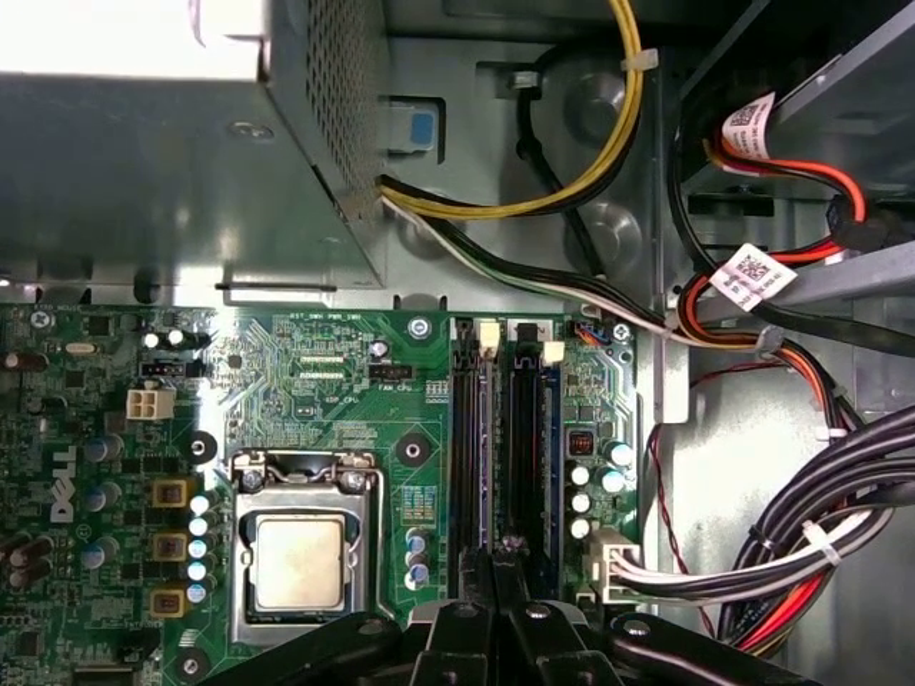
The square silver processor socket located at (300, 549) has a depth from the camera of 193 millimeters.
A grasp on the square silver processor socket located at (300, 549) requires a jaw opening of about 31 millimeters.
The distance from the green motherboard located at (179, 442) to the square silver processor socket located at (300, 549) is 57 millimeters.
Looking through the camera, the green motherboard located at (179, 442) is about 199 millimeters away.
